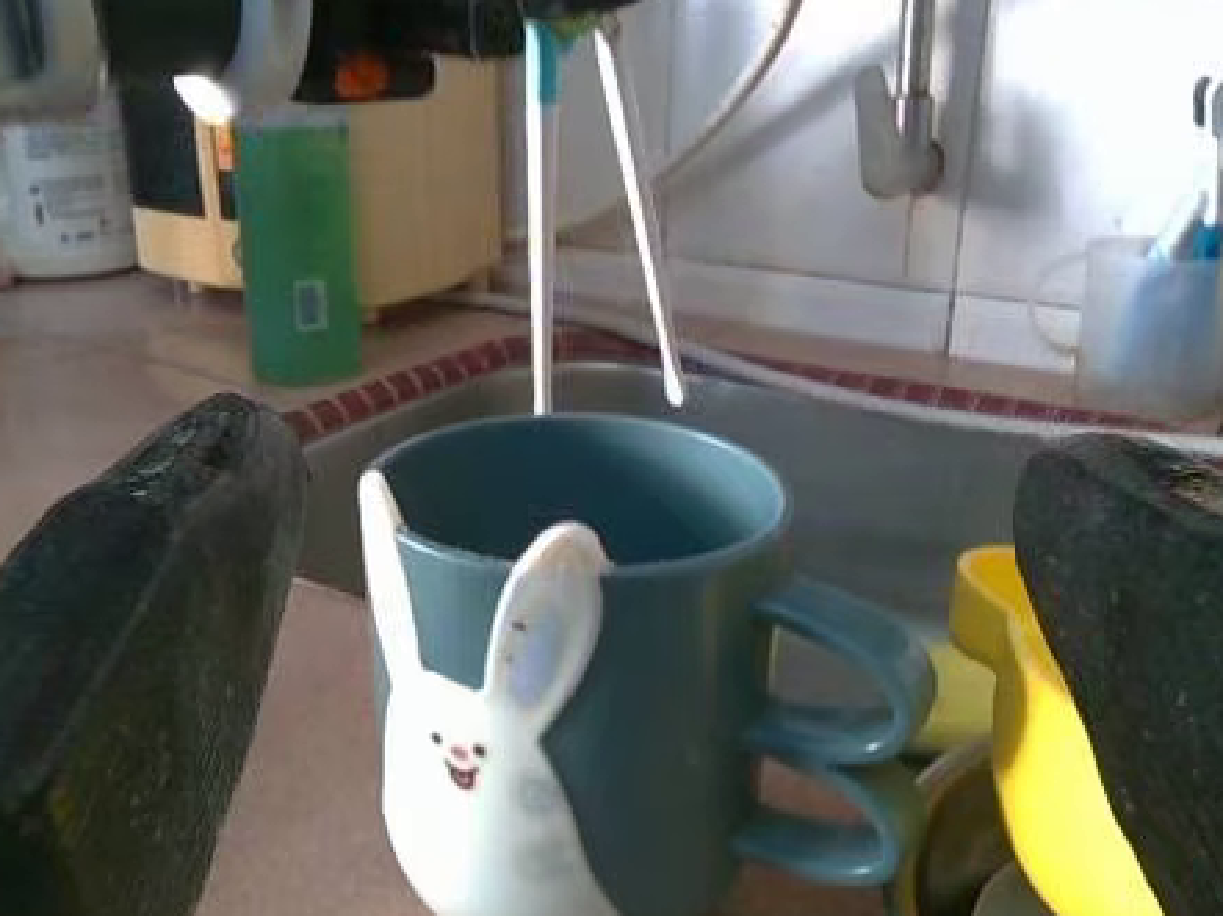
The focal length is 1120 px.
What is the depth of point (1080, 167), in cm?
59.0
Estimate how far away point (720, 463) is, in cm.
23.6
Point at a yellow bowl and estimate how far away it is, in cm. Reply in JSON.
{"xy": [1030, 767], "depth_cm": 18.8}
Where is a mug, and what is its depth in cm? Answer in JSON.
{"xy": [582, 588], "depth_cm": 17.7}
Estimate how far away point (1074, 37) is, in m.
0.574
